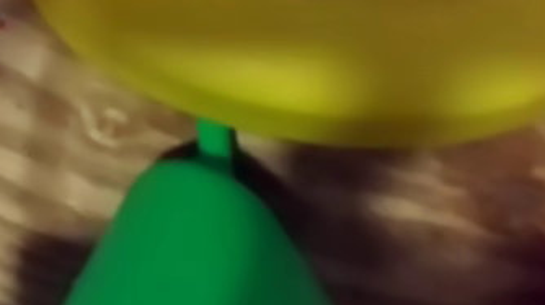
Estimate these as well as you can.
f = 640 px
> Would you say the banana located at (340, 51) sits under 200 millimetres away from the camera?
A) Yes B) No
A)
> Depth to the point at (5, 38), please.
A) 134 millimetres B) 229 millimetres C) 665 millimetres D) 390 millimetres
A)
> The point at (407, 168) — depth?
A) 84 millimetres B) 139 millimetres
B)
> What's the distance from my viewpoint to the point at (173, 142)?
A) 140 millimetres B) 88 millimetres C) 222 millimetres D) 353 millimetres
A)
> hey which is further back, the point at (168, 193) or the point at (74, 219)
A) the point at (168, 193) B) the point at (74, 219)
B)
> More than 200 millimetres between the camera and the point at (199, 190)?
A) No B) Yes
A)
> Give me the range from the camera to the point at (5, 51).
A) 276 millimetres B) 134 millimetres
B)
> Measure the banana located at (340, 51) to the point at (173, 142), straight line.
A) 87 millimetres B) 151 millimetres C) 29 millimetres D) 50 millimetres
D)
